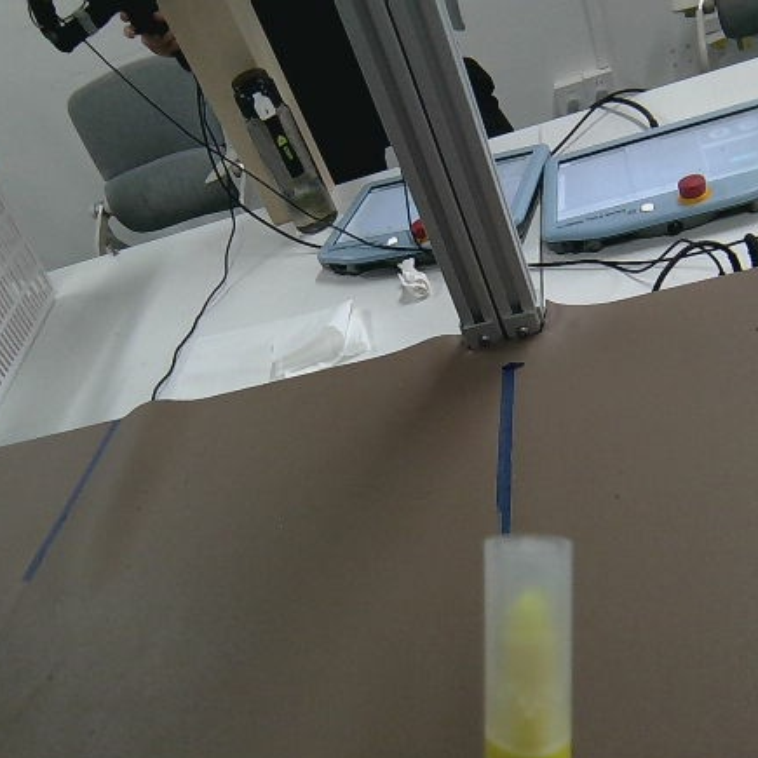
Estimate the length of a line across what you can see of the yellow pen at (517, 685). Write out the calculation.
True span ≈ 1.5 cm
Opposite edges: (485, 685), (570, 685)
Span in the image = 570 - 485 = 85 px
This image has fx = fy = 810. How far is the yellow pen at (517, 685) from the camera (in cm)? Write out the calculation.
Distance from the camera = focal length × true span / span in the image = 810 × 1.5 / 85 = 14.3 cm
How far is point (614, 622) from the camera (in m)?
0.439
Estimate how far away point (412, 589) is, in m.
0.503
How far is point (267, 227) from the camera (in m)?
1.303
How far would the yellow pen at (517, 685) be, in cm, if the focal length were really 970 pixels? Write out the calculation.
Distance from the camera = focal length × true span / span in the image = 970 × 1.5 / 85 = 17.1 cm
